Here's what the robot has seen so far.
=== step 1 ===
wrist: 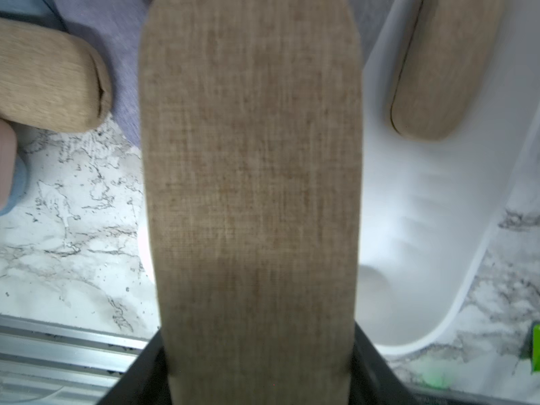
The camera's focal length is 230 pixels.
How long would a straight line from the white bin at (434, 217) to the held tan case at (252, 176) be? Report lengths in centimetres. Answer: Estimated: 21.8 cm.
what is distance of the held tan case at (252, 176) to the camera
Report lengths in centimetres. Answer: It's about 6.3 cm away.
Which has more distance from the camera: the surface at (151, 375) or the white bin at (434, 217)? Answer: Looks like the white bin at (434, 217).
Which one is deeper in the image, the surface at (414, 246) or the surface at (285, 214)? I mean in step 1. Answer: The surface at (414, 246) lies farther out.
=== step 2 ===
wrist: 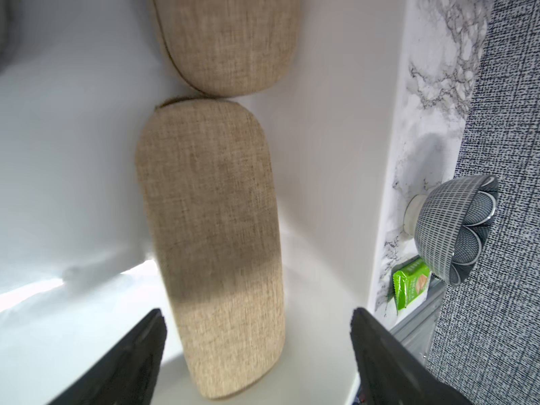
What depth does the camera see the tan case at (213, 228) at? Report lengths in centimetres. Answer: Roughly 9.8 cm.
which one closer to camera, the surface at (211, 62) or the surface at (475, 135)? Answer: I'd say the surface at (211, 62).
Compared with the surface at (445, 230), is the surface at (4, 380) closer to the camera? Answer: yep
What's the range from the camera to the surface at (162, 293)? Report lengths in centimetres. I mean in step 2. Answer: Close to 12.6 cm.
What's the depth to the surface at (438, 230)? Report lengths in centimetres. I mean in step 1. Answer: I'd say 20.9 cm.
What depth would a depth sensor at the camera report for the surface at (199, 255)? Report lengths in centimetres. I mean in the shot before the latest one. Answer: Looks like 6.6 cm.
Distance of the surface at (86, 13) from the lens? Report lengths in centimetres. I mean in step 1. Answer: Somewhere near 15.7 cm.
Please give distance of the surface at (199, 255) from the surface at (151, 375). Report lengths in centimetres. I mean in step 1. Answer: They're about 3.5 cm apart.
